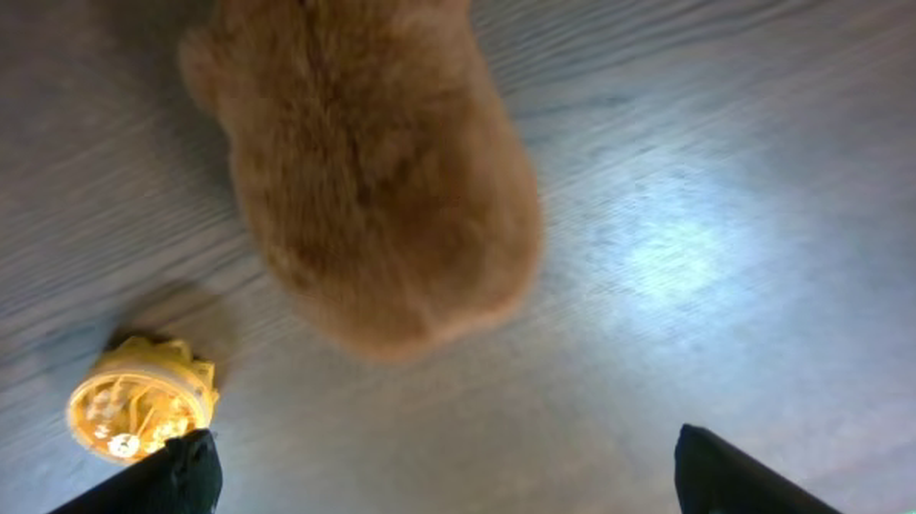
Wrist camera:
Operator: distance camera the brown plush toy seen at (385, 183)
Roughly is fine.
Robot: ~119 mm
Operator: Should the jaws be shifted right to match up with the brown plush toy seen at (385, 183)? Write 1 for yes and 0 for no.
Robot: 0
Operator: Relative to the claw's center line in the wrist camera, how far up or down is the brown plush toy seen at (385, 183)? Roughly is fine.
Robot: Up: 42 mm
